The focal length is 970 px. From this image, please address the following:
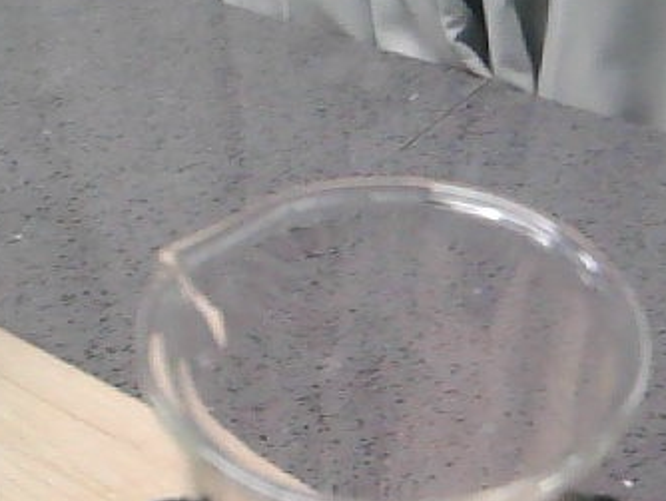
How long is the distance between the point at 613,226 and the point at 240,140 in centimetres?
19.1

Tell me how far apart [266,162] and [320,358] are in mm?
372

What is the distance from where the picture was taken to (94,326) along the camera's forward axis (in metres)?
0.378

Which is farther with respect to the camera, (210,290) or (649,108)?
(649,108)

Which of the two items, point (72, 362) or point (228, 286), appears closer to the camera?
point (228, 286)

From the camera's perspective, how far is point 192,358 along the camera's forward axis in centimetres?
10.2

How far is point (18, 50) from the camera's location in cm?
58.8

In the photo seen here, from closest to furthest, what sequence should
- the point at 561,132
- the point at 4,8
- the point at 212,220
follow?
1. the point at 212,220
2. the point at 561,132
3. the point at 4,8

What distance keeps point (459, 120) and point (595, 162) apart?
0.078 m

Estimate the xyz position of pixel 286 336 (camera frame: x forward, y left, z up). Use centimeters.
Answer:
(11.8, 0.6, -1.0)

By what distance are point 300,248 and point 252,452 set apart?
0.049 metres

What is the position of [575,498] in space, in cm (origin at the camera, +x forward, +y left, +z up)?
(8.8, -2.2, -2.3)

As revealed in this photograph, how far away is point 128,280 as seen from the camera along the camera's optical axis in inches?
15.86

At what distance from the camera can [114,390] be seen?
32.2 cm

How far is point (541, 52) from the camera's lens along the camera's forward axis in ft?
1.816

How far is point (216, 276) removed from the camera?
0.109 meters

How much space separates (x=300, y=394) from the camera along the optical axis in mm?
126

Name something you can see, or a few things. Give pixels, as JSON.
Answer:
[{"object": "beaker", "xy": [397, 486]}]
